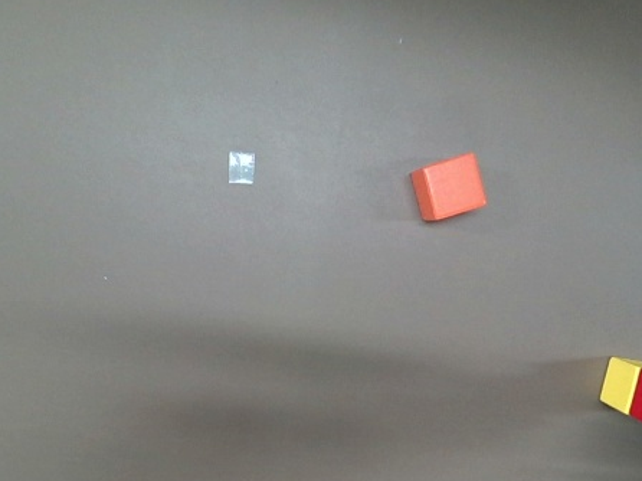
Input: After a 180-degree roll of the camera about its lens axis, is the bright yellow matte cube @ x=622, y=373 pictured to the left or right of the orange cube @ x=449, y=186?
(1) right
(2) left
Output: (2)
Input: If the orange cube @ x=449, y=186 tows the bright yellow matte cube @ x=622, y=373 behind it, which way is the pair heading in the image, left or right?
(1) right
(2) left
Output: (2)
